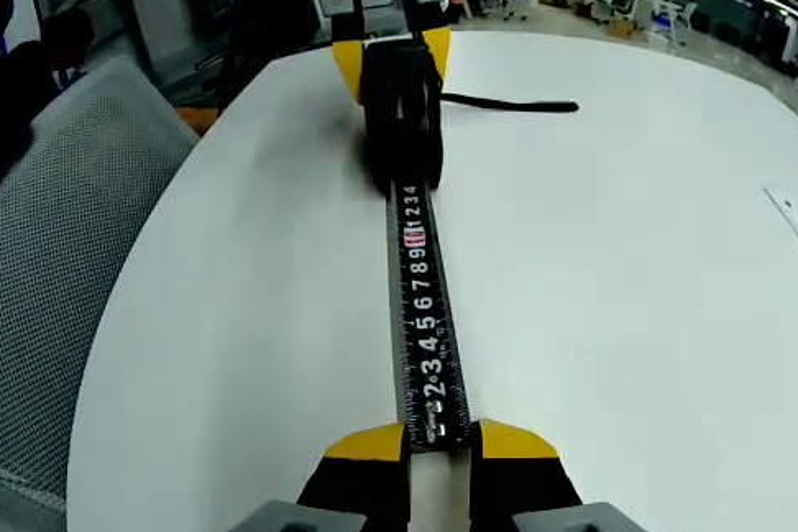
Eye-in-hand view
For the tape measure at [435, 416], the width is 1.0 in.
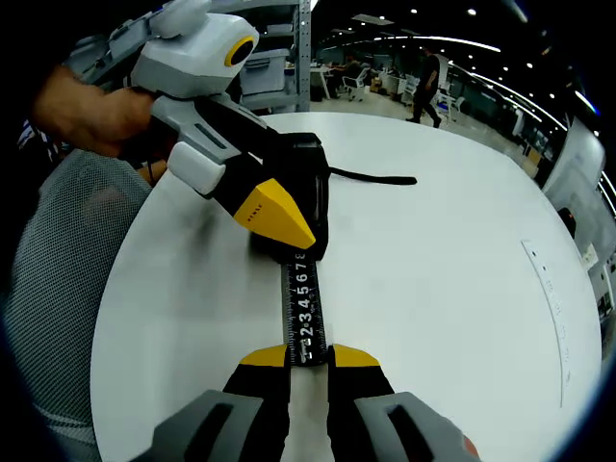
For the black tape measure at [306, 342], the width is 0.9 in.
